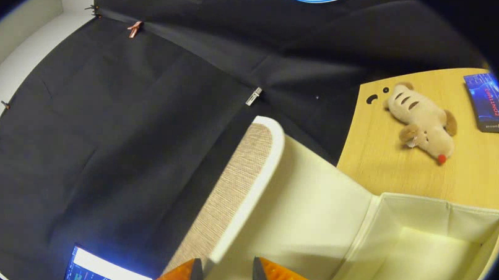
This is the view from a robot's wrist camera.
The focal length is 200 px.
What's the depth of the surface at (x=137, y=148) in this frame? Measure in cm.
73.3 cm

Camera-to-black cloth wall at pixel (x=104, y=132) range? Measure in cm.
70.9 cm

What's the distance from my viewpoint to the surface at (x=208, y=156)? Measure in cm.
81.3 cm

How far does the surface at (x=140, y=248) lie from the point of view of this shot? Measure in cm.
61.4 cm

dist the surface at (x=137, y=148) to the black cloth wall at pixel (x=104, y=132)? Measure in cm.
18.4 cm

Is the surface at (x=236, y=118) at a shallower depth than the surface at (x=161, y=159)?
No

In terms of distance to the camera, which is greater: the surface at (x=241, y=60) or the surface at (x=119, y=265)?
The surface at (x=241, y=60)

